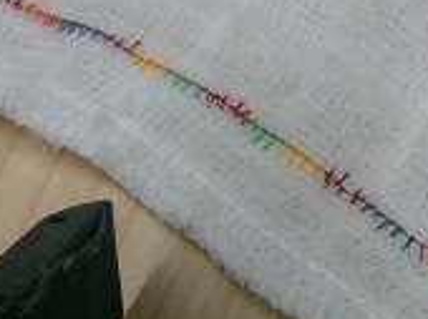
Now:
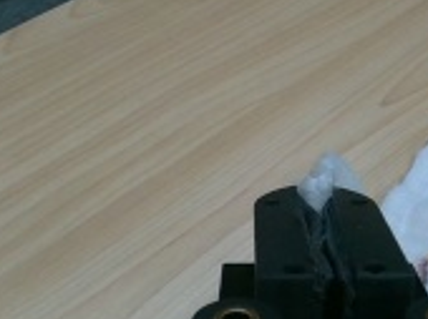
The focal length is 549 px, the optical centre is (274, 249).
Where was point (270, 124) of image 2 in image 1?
out of view
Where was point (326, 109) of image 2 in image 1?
out of view
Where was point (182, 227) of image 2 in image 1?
out of view
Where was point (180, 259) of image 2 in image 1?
out of view
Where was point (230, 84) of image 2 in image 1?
out of view
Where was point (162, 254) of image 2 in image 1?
out of view
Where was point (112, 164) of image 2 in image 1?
out of view
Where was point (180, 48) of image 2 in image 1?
out of view
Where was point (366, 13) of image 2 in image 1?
out of view
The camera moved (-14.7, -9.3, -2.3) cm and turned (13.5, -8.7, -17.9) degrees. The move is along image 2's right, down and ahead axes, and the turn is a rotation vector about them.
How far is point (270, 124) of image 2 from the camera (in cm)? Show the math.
Same point in image 1: out of view, so can't triangulate
Estimated depth ≈ 25.2 cm
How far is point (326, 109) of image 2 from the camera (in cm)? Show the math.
Same point in image 1: out of view, so can't triangulate
Estimated depth ≈ 25.7 cm
